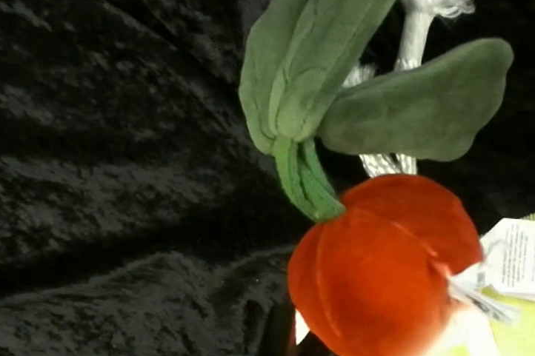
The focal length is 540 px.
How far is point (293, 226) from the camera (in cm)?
28.8
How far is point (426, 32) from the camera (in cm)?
24.8
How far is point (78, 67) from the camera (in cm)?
30.4
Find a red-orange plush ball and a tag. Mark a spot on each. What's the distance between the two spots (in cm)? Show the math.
Red-orange plush ball: at (377, 257), depth ~ 18.7 cm
Tag: at (522, 240), depth ~ 24.0 cm
Gap across the image ~ 6.8 cm
Depth gap = 24.0 - 18.7 = 5.3 cm
Distance = sqrt(gap across the image**2 + depth gap**2) = sqrt(6.8**2 + 5.3**2) = 8.6 cm
